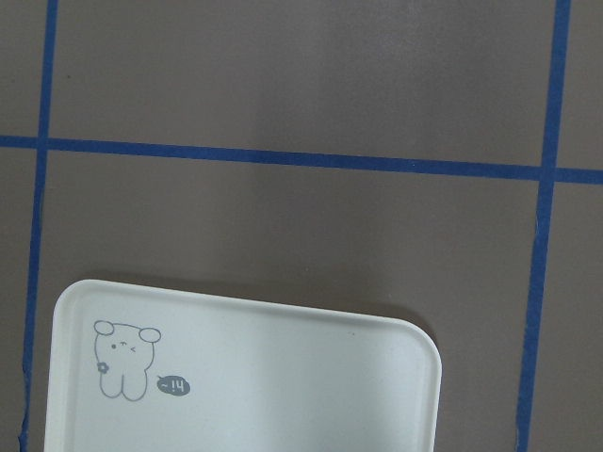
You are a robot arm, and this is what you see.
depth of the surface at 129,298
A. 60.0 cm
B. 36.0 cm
B. 36.0 cm
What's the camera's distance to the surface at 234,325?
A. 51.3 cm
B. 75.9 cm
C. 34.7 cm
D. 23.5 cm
C. 34.7 cm
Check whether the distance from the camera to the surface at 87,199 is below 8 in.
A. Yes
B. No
B. No
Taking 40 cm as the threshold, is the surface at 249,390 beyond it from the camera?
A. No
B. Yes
A. No
